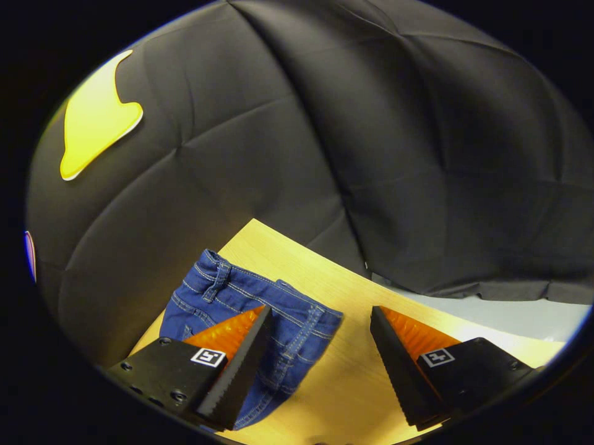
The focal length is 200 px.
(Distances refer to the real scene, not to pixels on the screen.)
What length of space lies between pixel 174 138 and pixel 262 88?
0.141 meters

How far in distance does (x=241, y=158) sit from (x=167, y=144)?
105 mm

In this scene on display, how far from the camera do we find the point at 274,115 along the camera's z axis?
0.810ft

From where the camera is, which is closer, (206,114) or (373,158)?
(206,114)

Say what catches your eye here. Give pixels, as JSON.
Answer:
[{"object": "waist", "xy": [216, 272]}]

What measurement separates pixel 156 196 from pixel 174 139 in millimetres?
80

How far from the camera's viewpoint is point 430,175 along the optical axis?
10.15 inches

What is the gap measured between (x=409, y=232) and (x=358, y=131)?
9.42 inches

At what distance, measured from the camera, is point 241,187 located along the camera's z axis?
26.8 cm

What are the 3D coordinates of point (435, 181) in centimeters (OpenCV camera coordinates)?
(22.4, -7.9, 25.9)

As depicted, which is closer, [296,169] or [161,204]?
[161,204]

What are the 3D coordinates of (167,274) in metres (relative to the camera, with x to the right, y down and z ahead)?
(-0.201, 0.088, 0.248)

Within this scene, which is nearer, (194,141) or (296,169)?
(194,141)

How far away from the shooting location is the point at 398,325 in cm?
9.3

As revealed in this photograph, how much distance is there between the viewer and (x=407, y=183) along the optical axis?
0.284m

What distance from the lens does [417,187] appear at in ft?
0.920

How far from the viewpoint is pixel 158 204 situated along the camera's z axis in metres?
0.204

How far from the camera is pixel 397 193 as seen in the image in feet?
0.992
